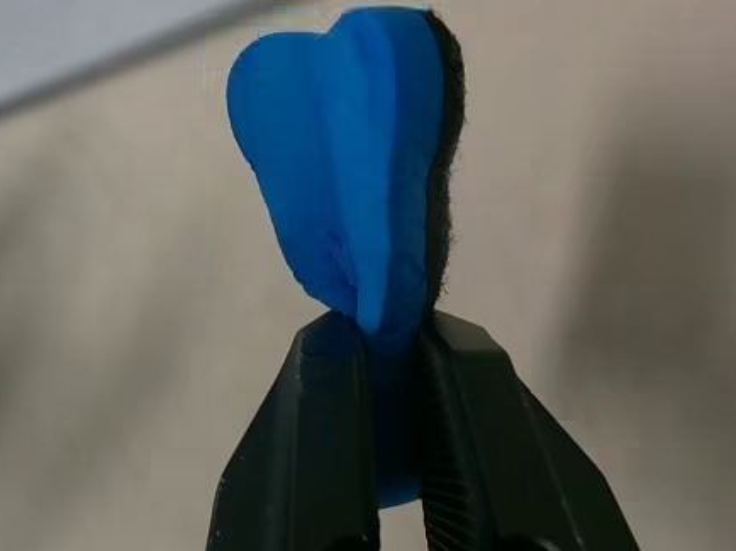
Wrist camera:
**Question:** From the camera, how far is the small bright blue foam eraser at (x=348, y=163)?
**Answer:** The depth is 8.4 cm.

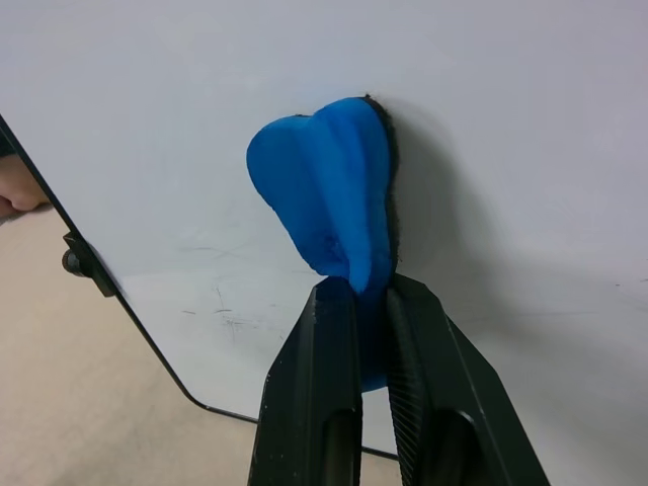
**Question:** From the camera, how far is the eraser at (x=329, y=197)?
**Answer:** The depth is 8.6 cm.

